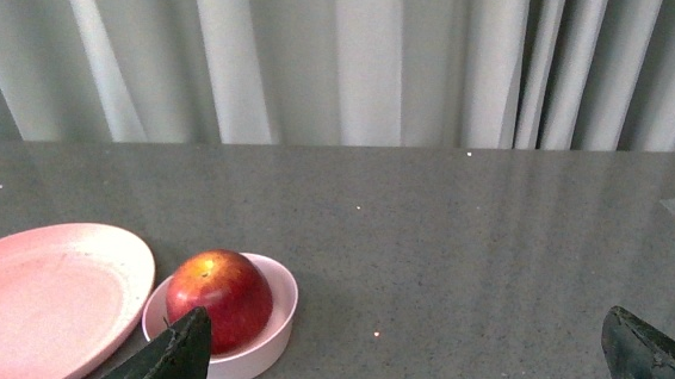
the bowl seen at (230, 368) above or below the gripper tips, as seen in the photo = Below.
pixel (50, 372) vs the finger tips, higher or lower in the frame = Lower.
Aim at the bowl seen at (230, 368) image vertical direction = Down.
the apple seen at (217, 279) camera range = 34.3 cm.
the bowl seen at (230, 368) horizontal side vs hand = Left.
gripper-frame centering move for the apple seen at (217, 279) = Left by 11.7 cm; down by 14.3 cm.
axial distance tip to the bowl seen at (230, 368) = 16.5 cm.
